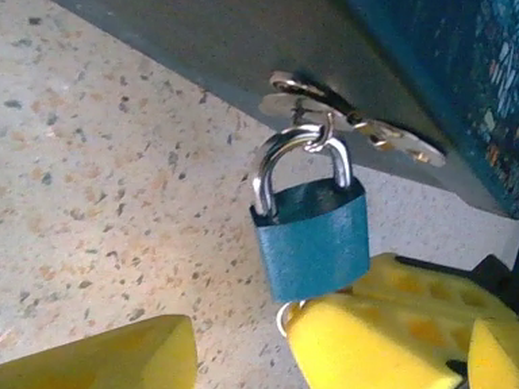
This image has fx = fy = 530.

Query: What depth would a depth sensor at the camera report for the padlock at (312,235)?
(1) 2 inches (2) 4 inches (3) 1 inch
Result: 2
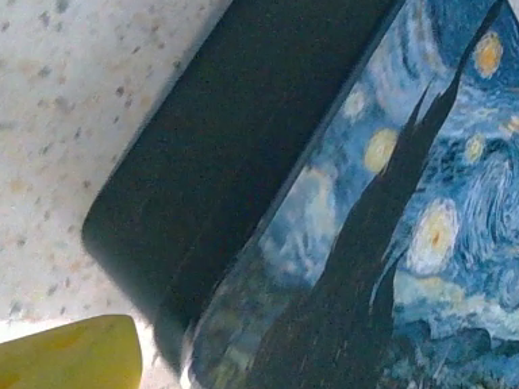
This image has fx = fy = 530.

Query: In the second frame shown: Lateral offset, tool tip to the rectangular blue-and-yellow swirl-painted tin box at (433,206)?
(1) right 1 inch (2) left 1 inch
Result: 1
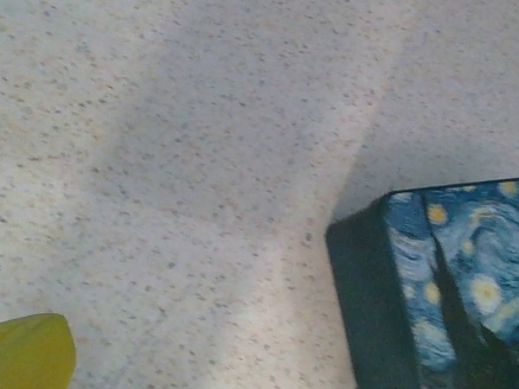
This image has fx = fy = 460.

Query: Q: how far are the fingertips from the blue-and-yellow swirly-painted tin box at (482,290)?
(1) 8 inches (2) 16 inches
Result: 1
